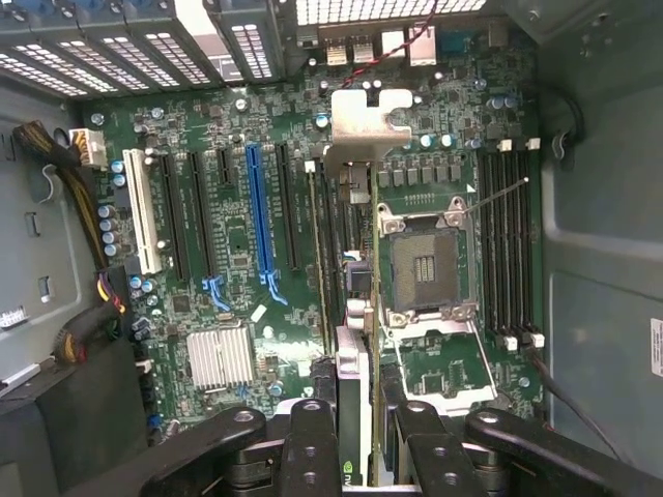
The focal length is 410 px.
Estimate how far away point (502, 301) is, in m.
0.309
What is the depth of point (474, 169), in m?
0.298
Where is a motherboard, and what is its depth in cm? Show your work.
Position in the image: (244, 256)
Endpoints: (105, 238), (540, 222)
Apparent span = √((540 − 105)² + (238 − 222)²) = 435 px
Physical span ≈ 31.8 cm
Depth = focal length × physical span ÷ apparent span = 410 × 31.8 ÷ 435 = 30.0 cm
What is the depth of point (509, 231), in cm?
30.3
